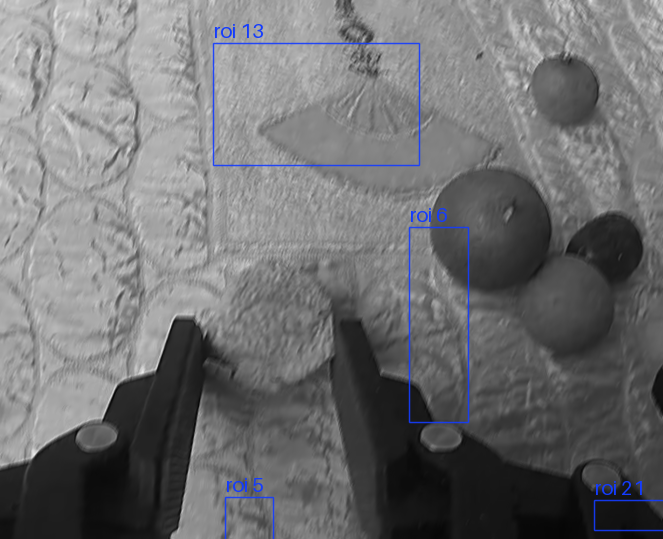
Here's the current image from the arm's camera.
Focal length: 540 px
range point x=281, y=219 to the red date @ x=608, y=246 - 9.7 cm
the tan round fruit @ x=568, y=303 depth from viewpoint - 13.3 cm
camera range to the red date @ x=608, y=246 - 14.6 cm
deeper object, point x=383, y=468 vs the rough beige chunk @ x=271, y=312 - the rough beige chunk @ x=271, y=312
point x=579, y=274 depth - 13.4 cm
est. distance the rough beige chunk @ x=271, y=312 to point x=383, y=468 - 5.0 cm
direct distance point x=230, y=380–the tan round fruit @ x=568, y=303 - 8.7 cm
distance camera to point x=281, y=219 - 14.6 cm
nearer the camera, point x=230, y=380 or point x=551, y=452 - point x=230, y=380
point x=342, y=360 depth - 11.4 cm
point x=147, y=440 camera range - 8.0 cm
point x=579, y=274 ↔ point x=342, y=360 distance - 6.9 cm
